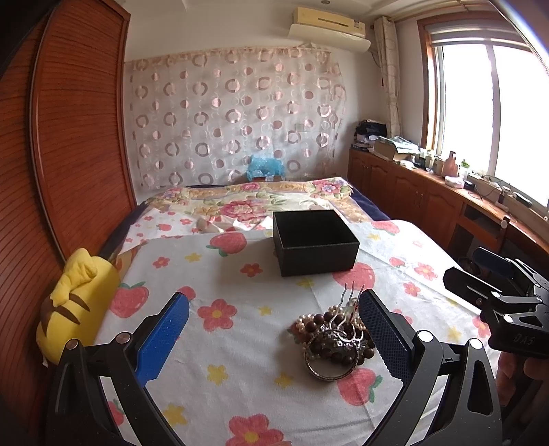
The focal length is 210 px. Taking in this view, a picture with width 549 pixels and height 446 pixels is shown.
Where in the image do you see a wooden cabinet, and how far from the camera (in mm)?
[428,192], 1205 mm

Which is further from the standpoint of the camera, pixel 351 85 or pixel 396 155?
pixel 351 85

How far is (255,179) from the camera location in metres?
1.957

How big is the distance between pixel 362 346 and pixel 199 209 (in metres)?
1.180

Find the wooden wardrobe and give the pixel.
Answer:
[68, 137]

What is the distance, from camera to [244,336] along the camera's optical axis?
239mm

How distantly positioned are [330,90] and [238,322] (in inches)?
90.98

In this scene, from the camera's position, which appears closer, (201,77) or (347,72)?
(201,77)

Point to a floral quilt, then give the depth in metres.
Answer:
(254, 202), 1.286 metres

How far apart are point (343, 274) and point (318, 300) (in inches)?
2.94

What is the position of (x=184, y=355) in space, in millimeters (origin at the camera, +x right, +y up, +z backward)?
(-109, -147, -207)

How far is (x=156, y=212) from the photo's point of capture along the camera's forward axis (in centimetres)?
104.8

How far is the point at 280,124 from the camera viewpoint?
76.46 inches

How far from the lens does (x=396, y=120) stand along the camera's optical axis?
169.1 cm

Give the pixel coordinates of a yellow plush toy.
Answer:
(73, 301)

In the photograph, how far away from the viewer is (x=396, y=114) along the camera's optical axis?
5.450 feet

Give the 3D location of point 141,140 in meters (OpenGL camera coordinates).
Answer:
(-1.363, 0.951, -1.694)

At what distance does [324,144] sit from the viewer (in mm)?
2067

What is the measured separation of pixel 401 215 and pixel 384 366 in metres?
1.654

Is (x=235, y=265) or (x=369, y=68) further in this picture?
(x=369, y=68)

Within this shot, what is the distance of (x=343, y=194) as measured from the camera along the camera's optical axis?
1.392 metres
